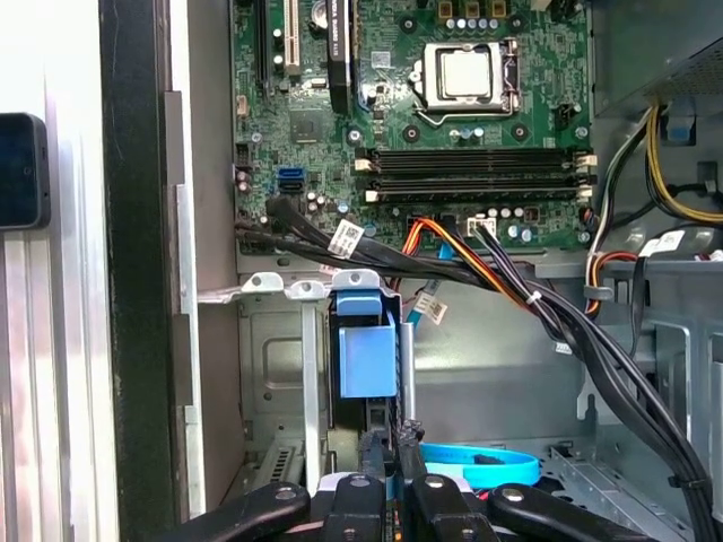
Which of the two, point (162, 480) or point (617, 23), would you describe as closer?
point (162, 480)

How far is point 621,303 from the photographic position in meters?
0.27

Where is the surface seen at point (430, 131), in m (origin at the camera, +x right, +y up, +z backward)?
(0.048, 0.099, -0.306)

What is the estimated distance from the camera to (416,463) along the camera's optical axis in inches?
4.96

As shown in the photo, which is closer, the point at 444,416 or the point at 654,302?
the point at 654,302

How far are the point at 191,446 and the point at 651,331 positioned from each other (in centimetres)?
31.2

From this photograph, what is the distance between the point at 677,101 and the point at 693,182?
0.216ft

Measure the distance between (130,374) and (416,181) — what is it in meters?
0.21

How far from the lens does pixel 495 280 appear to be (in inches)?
10.00

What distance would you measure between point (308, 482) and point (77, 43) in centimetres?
33.7

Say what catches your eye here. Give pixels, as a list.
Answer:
- blue flat cable (475, 465)

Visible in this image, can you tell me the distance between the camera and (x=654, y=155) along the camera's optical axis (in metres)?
0.28

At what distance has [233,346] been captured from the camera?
0.30 metres

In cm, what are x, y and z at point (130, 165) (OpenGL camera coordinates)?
(-7.6, 3.6, -14.5)

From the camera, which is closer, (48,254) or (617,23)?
(617,23)

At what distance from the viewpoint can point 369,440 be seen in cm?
16.4

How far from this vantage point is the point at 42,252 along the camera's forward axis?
316 mm

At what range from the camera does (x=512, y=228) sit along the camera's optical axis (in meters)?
0.30
